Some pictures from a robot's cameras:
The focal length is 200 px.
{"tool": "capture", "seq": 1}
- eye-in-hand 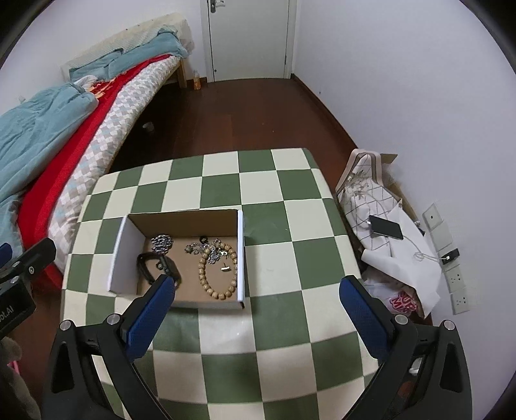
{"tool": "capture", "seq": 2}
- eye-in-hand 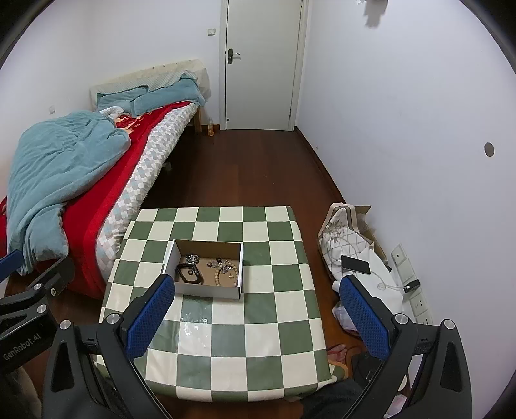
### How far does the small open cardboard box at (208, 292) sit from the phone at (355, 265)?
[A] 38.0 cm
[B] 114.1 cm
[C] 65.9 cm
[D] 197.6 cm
C

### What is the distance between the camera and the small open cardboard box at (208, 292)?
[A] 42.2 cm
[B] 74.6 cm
A

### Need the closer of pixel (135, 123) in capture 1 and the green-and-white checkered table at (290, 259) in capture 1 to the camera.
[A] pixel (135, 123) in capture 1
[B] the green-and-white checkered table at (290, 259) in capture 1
B

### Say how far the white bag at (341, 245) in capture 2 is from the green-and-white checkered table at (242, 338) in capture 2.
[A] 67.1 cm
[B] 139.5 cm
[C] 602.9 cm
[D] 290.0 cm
A

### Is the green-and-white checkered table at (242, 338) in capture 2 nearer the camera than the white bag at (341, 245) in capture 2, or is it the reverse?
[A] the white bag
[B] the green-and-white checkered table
B

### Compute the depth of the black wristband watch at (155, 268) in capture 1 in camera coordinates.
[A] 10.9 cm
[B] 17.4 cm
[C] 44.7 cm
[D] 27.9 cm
D

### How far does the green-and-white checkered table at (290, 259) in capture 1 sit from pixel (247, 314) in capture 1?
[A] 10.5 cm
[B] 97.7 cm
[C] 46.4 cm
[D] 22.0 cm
A

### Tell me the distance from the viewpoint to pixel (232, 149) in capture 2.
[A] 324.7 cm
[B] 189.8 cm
B

